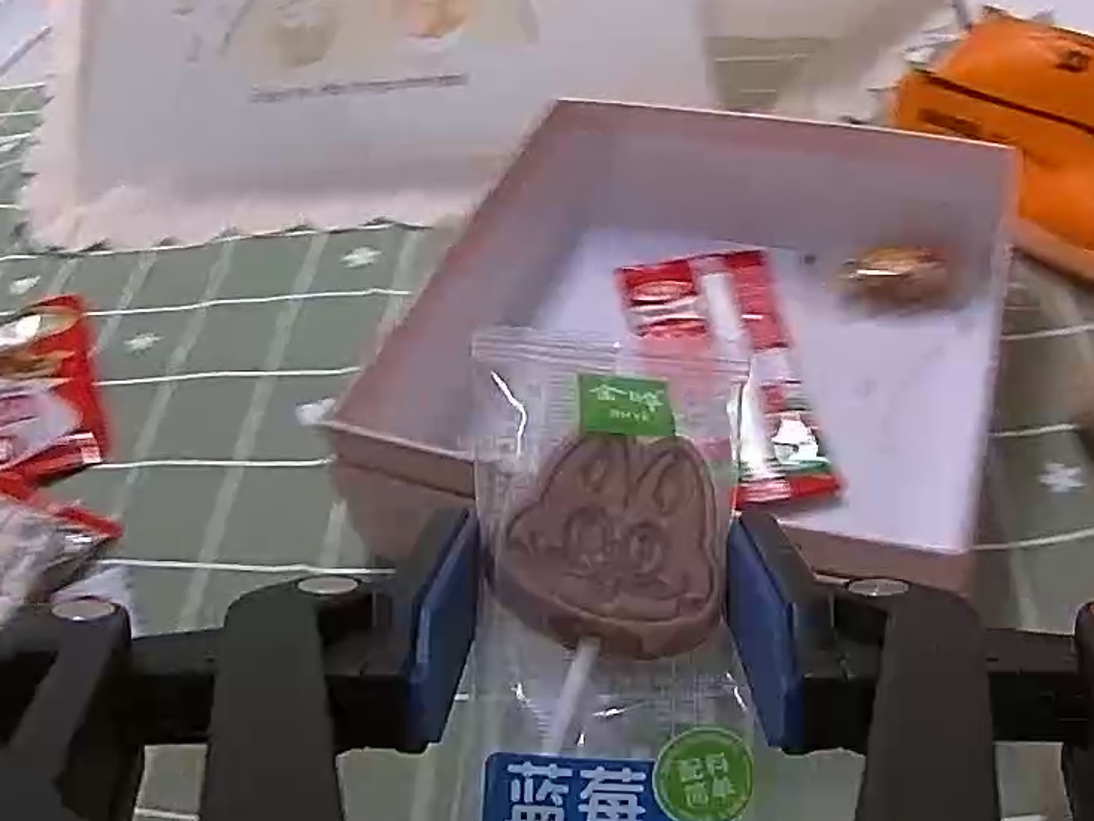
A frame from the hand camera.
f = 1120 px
**Question:** need width of the small brown snack @ (606, 556)
**Answer:** Approx. 27 millimetres

**Question:** how far apart the small brown snack @ (606, 556) and the pink box @ (606, 185)
**Answer:** Approx. 347 millimetres

**Question:** depth of the red snack packet @ (9, 408)
**Answer:** Approx. 429 millimetres

**Question:** What's the depth of the small brown snack @ (606, 556) in this frame?
**Answer:** Approx. 136 millimetres

